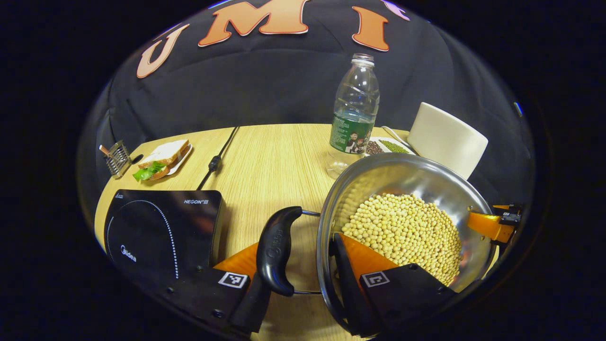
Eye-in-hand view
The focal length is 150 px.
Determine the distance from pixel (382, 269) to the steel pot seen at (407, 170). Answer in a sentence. The steel pot seen at (407, 170) lies at a distance from pixel (382, 269) of about 0.17 m.
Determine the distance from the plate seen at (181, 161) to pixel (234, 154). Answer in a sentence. Pixel (234, 154) lies at a distance from the plate seen at (181, 161) of about 0.13 m.
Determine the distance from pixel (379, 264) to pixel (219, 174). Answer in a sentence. Pixel (219, 174) lies at a distance from pixel (379, 264) of about 0.27 m.
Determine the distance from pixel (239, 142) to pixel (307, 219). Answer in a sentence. Pixel (307, 219) lies at a distance from pixel (239, 142) of about 0.26 m.
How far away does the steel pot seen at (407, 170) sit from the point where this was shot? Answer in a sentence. The camera sees the steel pot seen at (407, 170) at a depth of 0.18 m.
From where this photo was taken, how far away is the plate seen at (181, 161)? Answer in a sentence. In this image, the depth of the plate seen at (181, 161) is roughly 0.25 m.
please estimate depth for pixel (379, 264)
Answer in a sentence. Pixel (379, 264) sits 0.07 m from the camera.
